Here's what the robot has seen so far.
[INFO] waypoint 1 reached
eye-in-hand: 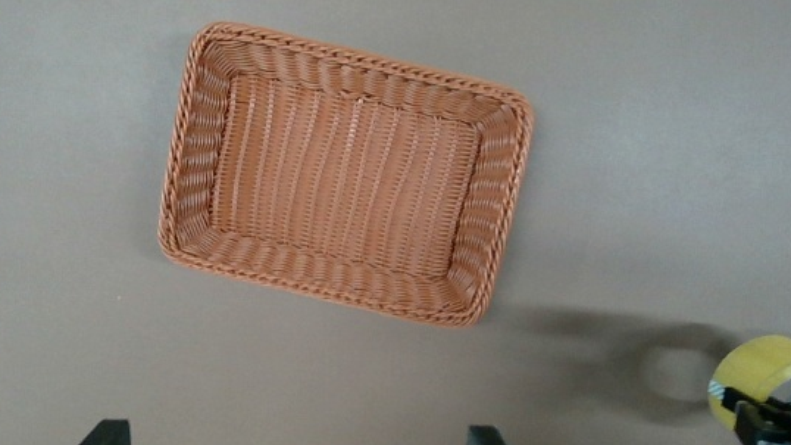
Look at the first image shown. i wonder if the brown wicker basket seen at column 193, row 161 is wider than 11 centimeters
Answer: yes
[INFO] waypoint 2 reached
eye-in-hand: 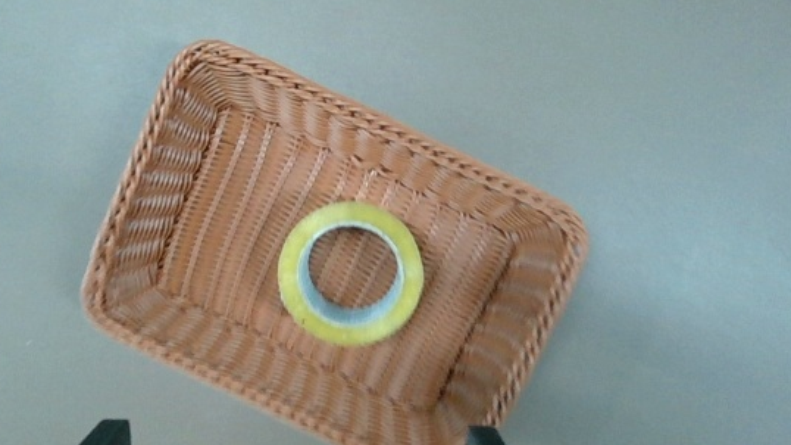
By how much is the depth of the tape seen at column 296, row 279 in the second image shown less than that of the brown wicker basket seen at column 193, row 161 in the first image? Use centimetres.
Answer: 13.9 centimeters
